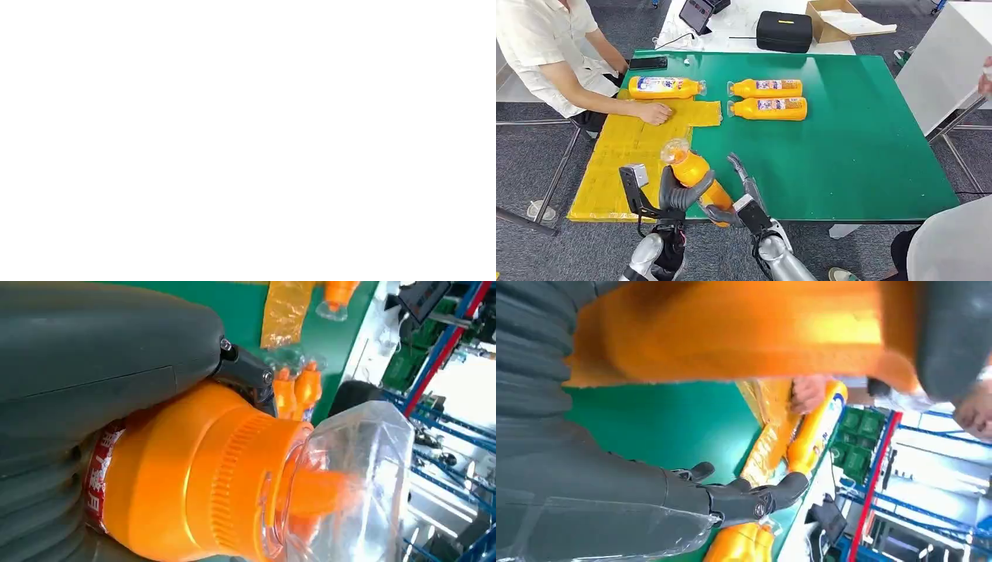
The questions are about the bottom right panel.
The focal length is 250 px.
[INFO] nearer of point (x=720, y=545) and point (x=669, y=401): Point (x=669, y=401).
[INFO] camera depth of point (x=790, y=450): 592 millimetres.
[INFO] point (x=702, y=430) distance to camera: 380 millimetres.
[INFO] distance from camera to point (x=677, y=456): 348 millimetres.
[INFO] measured depth of point (x=705, y=414): 381 millimetres.
[INFO] measured distance point (x=720, y=545) to point (x=705, y=414): 209 millimetres.
